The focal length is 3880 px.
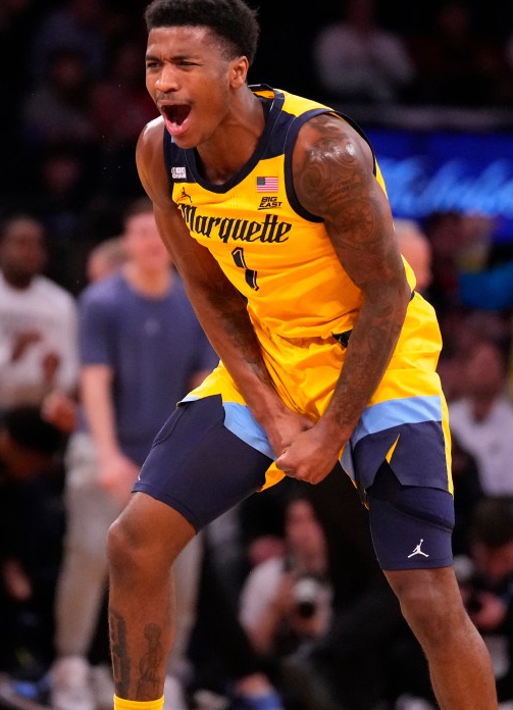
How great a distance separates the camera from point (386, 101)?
24.7 m

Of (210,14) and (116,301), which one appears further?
(116,301)

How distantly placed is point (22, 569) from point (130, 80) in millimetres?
6710

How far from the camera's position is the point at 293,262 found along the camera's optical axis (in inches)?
324

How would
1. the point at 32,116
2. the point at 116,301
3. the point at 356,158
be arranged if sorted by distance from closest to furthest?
the point at 356,158, the point at 116,301, the point at 32,116

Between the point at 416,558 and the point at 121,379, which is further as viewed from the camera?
the point at 121,379

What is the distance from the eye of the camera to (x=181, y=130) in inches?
315

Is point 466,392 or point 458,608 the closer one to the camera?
point 458,608

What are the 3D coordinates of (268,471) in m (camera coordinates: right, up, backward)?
(0.03, -0.25, -8.44)

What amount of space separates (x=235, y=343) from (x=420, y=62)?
57.6ft

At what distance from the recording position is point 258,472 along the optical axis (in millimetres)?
8413

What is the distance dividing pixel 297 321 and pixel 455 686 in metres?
0.94

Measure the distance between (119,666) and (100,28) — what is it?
15.9 m

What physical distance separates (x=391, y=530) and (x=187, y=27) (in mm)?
1138

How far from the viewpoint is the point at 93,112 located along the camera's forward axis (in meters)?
22.8

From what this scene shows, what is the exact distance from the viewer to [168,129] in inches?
317

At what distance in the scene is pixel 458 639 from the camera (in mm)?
7991

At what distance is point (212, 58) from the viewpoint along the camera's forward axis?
26.2 ft

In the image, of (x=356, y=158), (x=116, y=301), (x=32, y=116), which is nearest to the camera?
(x=356, y=158)

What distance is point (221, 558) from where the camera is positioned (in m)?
17.4

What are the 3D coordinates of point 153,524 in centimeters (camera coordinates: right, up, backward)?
(-22, -36, -822)

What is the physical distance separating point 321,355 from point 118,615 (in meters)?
0.72

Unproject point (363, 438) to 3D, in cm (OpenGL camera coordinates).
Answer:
(23, -18, -831)
